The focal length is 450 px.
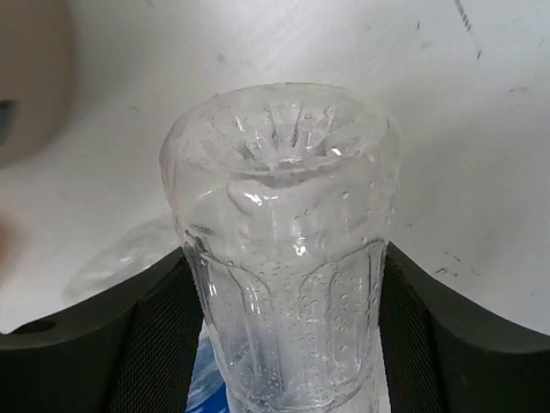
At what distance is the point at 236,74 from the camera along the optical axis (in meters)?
0.255

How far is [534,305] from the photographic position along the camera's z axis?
0.272 m

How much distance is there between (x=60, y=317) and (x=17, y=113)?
0.186 meters

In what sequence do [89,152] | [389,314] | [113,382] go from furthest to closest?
1. [89,152]
2. [389,314]
3. [113,382]

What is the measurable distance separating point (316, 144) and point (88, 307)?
0.090 meters

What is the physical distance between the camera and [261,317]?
0.138 metres

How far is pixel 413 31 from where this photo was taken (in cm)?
23.1

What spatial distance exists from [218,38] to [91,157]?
0.362 ft

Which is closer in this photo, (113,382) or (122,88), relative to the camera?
(113,382)

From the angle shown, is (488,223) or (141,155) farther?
(141,155)

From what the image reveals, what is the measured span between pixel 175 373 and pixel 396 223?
0.188 metres

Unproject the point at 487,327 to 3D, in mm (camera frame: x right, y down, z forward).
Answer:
(36, 21, 75)

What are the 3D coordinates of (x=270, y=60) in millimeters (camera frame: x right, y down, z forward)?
(-2, -81, 249)

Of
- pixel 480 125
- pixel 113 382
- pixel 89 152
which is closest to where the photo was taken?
pixel 113 382

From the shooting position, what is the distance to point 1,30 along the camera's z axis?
213mm

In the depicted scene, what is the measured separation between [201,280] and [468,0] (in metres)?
0.196

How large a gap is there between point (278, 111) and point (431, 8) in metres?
0.129

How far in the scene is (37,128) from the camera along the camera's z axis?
0.852 ft

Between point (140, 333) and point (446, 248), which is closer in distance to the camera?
point (140, 333)

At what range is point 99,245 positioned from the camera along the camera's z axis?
1.021 ft

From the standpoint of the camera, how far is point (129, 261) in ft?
1.022

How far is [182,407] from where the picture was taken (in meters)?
0.119

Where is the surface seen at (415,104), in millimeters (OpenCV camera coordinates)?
(78, -57, 244)
